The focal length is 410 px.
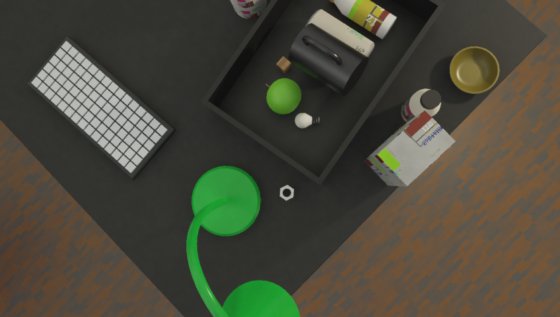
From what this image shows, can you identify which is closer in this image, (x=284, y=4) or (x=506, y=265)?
(x=284, y=4)

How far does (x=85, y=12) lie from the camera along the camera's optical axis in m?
0.840

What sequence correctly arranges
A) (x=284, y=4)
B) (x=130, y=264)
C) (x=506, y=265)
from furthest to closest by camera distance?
(x=130, y=264) → (x=506, y=265) → (x=284, y=4)

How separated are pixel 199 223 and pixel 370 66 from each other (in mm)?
452

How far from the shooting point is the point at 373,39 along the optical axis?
0.779m

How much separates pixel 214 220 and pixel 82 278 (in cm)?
117.7

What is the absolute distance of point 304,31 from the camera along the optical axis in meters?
0.671

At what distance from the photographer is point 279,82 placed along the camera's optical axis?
0.732m

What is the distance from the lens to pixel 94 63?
2.680 ft

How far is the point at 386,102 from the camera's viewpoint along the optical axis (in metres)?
0.773

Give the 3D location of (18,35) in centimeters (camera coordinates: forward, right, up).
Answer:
(85.1, -54.8, 25.7)

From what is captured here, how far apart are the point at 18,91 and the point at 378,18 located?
0.740m

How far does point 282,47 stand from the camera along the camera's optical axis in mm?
794

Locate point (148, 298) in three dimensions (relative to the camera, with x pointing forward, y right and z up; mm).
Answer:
(1626, -525, -559)

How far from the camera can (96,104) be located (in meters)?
0.812

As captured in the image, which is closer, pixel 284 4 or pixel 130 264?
pixel 284 4

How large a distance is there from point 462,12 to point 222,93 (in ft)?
1.575
